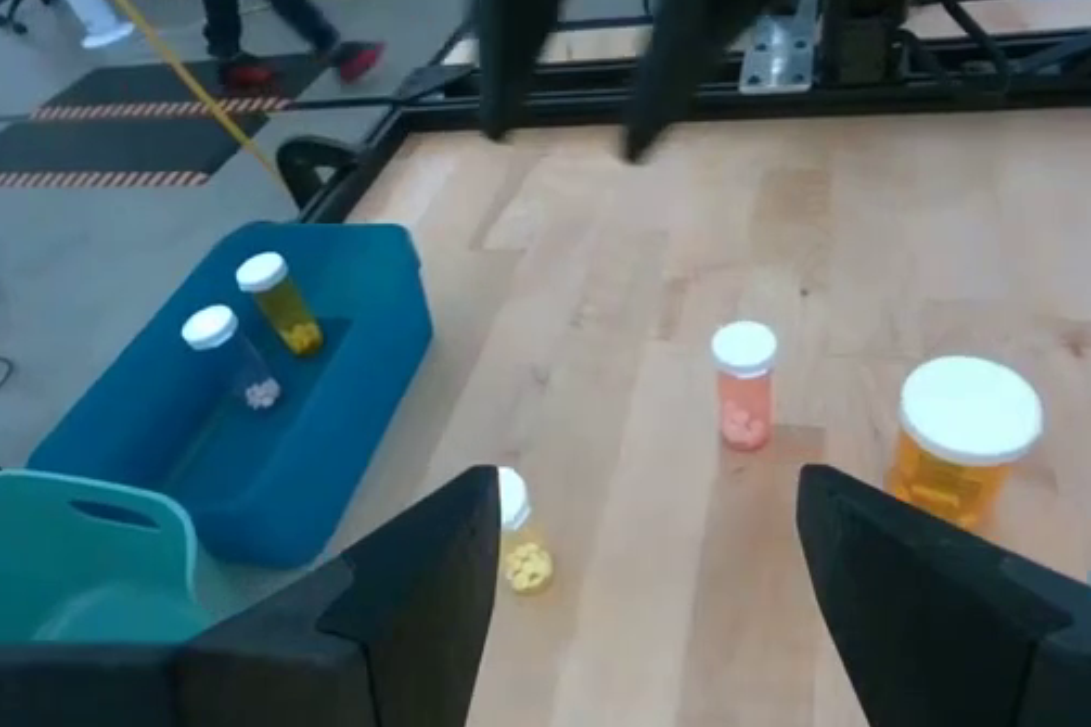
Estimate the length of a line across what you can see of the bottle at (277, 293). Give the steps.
Physical size ~ 6.4 cm
Edge pixels: (249, 258), (320, 346)
Size in pixels = sqrt((320 - 249)**2 + (346 - 258)**2) = 113 px
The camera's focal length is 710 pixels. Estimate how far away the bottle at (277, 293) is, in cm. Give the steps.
Distance from the camera = focal length * physical size / size in pixels = 710 * 6.4 / 113 = 40.2 cm
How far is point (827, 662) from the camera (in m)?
0.259
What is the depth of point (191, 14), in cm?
368.7
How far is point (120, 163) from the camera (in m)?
2.660
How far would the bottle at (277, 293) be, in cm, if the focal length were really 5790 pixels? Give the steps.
Distance from the camera = focal length * physical size / size in pixels = 5790 * 6.4 / 113 = 327.9 cm
